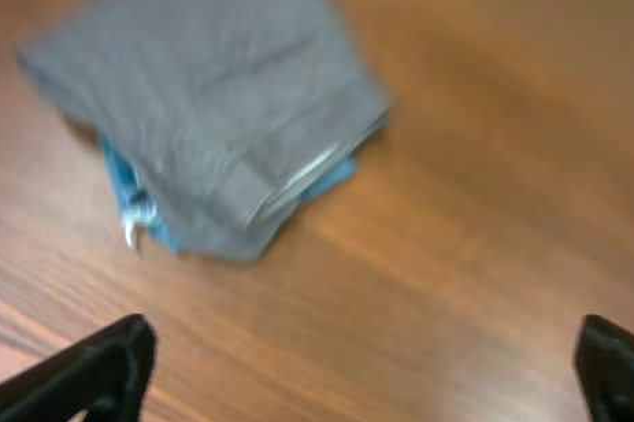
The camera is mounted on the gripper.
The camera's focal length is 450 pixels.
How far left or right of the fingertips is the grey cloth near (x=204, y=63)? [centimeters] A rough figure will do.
For the grey cloth near (x=204, y=63): 14 cm to the left.

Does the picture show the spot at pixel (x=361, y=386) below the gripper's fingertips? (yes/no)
Yes.

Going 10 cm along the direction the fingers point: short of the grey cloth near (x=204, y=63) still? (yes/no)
Yes.

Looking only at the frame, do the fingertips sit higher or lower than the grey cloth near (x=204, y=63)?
The fingertips are lower in the frame.

